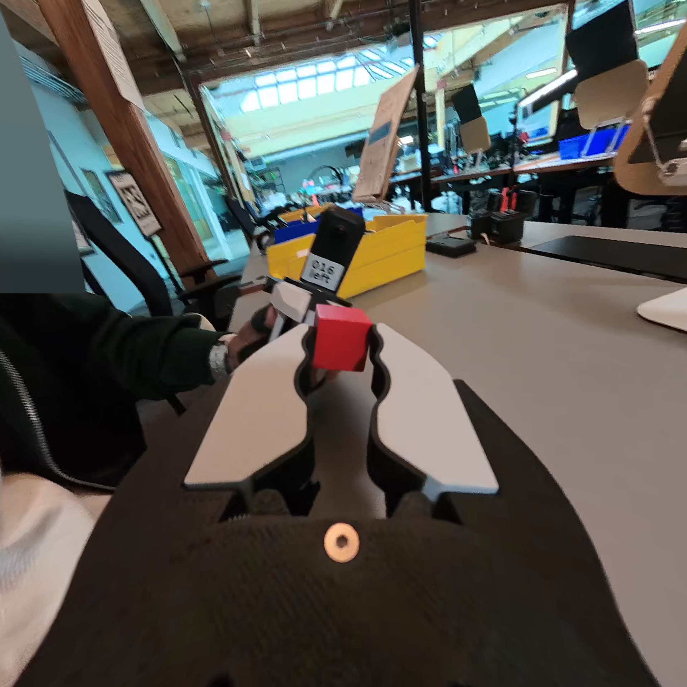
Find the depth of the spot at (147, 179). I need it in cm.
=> 152 cm
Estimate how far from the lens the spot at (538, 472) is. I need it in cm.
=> 7 cm
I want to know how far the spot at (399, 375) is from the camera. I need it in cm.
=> 10 cm
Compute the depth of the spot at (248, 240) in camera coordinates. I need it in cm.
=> 422 cm
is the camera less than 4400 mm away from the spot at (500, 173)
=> yes
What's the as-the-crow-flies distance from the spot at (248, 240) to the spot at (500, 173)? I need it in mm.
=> 3324 mm
